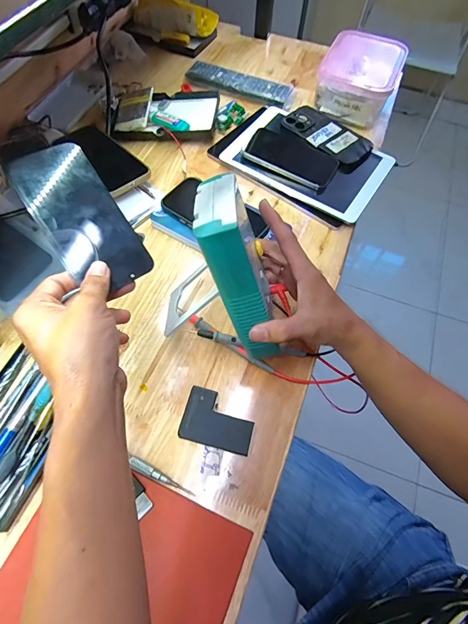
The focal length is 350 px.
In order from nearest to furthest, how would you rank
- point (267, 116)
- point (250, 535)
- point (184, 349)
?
point (250, 535) → point (184, 349) → point (267, 116)

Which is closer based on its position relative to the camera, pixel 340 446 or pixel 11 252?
pixel 11 252

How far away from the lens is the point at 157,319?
43.5 centimetres

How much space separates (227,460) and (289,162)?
0.448 m

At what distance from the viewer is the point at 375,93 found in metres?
0.567

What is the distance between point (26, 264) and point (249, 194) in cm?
33.0

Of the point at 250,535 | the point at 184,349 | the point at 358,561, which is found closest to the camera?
the point at 250,535

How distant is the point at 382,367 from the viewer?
367mm

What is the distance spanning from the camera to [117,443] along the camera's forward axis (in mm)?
235

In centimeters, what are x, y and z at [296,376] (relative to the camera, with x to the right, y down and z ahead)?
(7.4, 7.7, 41.2)

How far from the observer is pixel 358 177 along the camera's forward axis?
1.789 feet

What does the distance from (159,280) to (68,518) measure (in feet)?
1.005

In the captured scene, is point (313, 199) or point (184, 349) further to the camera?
point (313, 199)

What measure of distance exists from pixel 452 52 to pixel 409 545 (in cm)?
193.7

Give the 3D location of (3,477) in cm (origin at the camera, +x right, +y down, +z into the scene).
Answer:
(-22.1, 15.9, 33.3)

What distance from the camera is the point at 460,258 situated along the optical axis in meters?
1.694

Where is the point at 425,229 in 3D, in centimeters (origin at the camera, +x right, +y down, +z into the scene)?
(93.4, -40.5, 169.6)

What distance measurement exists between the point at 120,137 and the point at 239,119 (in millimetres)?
209

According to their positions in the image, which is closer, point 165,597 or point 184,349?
point 165,597

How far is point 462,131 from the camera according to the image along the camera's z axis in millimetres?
1772

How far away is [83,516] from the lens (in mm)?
204

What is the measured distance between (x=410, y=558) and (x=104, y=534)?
440mm

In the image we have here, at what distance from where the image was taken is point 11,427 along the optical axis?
348 mm
